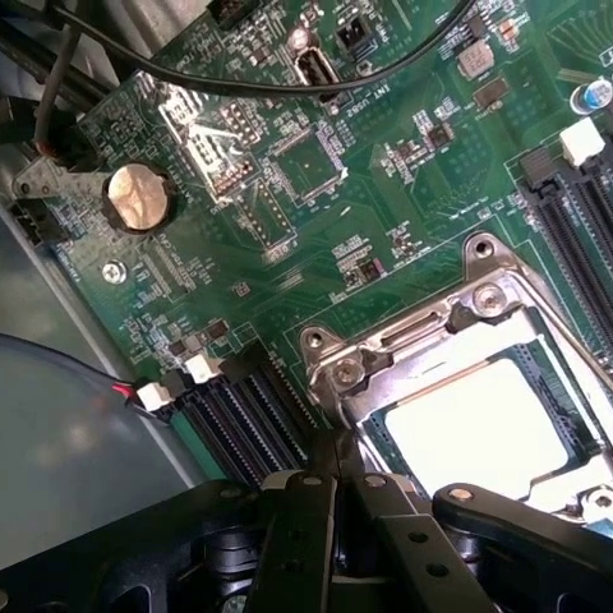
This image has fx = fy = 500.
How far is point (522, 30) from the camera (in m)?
0.125
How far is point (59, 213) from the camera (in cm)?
16.7
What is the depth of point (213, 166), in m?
0.152
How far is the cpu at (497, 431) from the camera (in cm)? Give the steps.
Physical span: about 4.3 cm
Edges: (415, 473), (544, 408)
Apparent span = sqrt((544 - 415)^2 + (473 - 408)^2) = 144 px
Distance from the camera = focal length * physical span / apparent span = 500 * 4.3 / 144 = 14.9 cm
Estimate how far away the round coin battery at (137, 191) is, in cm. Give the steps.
Physical span: about 2.1 cm
Edges: (121, 166), (159, 225)
Apparent span = sqrt((159 - 121)^2 + (225 - 166)^2) = 70 px
Distance from the camera = focal length * physical span / apparent span = 500 * 2.1 / 70 = 15.0 cm
